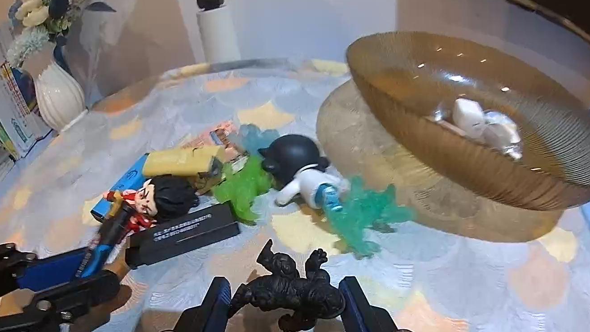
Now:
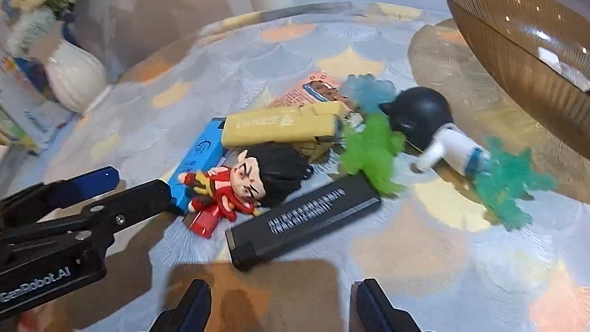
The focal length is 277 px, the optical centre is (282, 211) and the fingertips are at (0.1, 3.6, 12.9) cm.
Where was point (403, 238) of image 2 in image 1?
[247, 258]
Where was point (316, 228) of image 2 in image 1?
[183, 241]
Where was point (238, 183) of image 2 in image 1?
[138, 202]
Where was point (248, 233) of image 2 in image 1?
[139, 240]
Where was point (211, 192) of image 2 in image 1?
[123, 207]
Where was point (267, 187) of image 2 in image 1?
[158, 208]
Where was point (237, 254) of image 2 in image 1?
[128, 253]
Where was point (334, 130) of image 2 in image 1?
[209, 167]
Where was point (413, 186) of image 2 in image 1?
[272, 216]
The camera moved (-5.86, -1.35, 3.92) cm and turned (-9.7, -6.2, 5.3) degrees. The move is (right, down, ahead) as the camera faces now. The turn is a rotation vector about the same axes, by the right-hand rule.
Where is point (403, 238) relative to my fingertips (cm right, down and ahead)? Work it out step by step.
Same point in image 1: (247, 258)
Lens distortion: small
With the camera's turn undone = (247, 258) rotated by (9.7, 6.2, -5.3) degrees = (280, 212)
Disparity in x = 280 - 403 = -123 px
Pixels from centre = 280 - 282 = -2 px
Depth = (focal length * move right - pixels from centre * move ahead) / disparity = (277 * (-5.86) - (-2) * 3.92) / (-123) = (-1623.22 - (-7.84)) / (-123) = -1615.38 / (-123) = 13.1 cm
Right of the camera: about 6.2 cm
Down from the camera: about 1.4 cm
Offset = (right, down, depth) - fingertips = (6.2, 1.4, 13.1) - (0.1, 3.6, 12.9) = (6.1, -2.2, 0.2) cm
Between the fingers? no
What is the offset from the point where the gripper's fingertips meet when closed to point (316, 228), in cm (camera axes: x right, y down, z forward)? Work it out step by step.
Same point in image 1: (183, 241)
Lens distortion: small
With the camera's turn undone = (183, 241) rotated by (9.7, 6.2, -5.3) degrees = (217, 201)
Disparity in x = 217 - 316 = -99 px
Pixels from centre = 217 - 282 = -65 px
Depth = (focal length * move right - pixels from centre * move ahead) / disparity = (277 * (-5.86) - (-65) * 3.92) / (-99) = (-1623.22 - (-254.8)) / (-99) = -1368.42 / (-99) = 13.8 cm
Right of the camera = (x - centre x) * depth / focal length = (316 - 282) * 13.8 / 277 = 1.7 cm
Down from the camera = (y - centre y) * depth / focal length = (228 - 211) * 13.8 / 277 = 0.8 cm
Offset = (right, down, depth) - fingertips = (1.7, 0.8, 13.8) - (0.1, 3.6, 12.9) = (1.6, -2.8, 0.9) cm
Between the fingers? no
